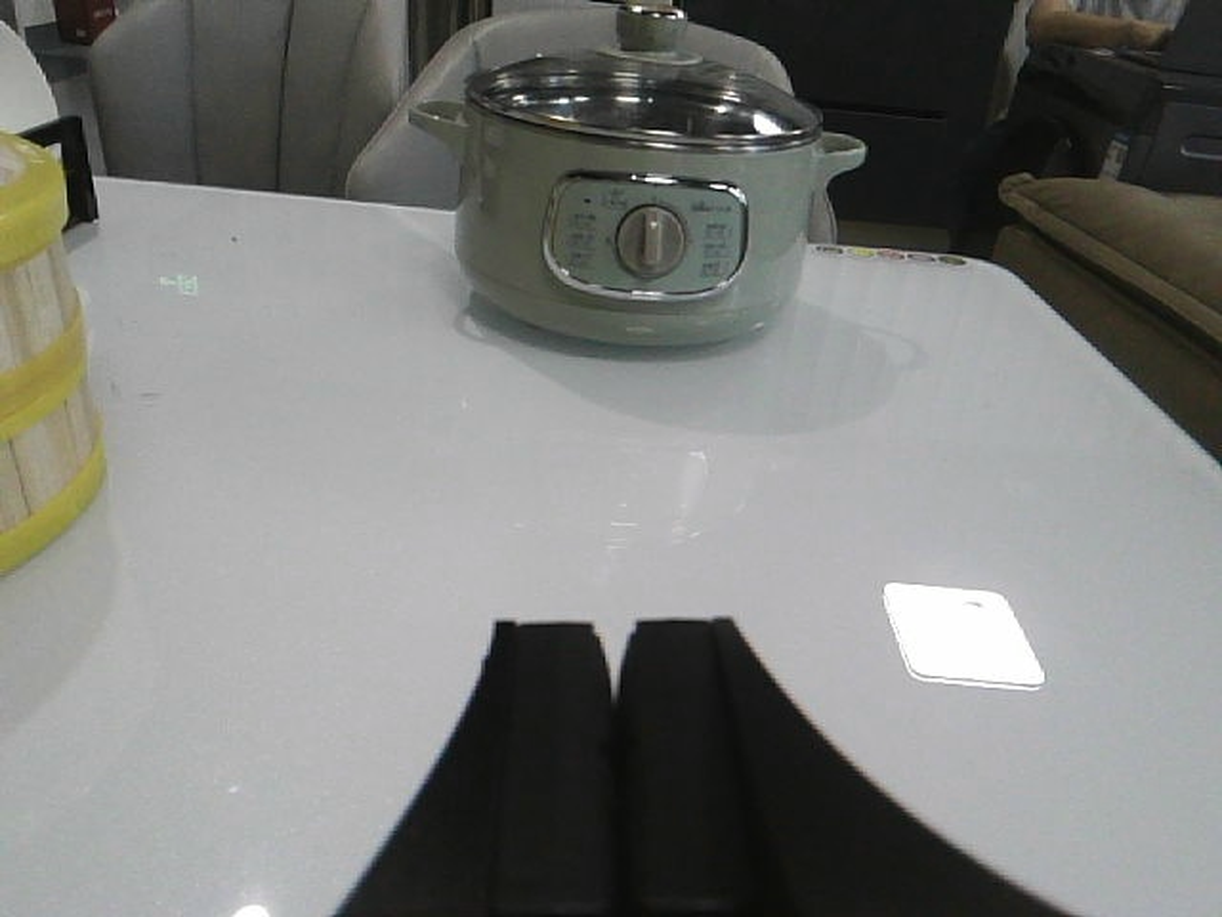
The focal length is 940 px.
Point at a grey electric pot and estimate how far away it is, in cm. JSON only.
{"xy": [642, 180], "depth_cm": 53.8}
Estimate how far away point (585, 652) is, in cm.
11.0
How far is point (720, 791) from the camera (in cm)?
9.0
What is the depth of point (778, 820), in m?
0.080
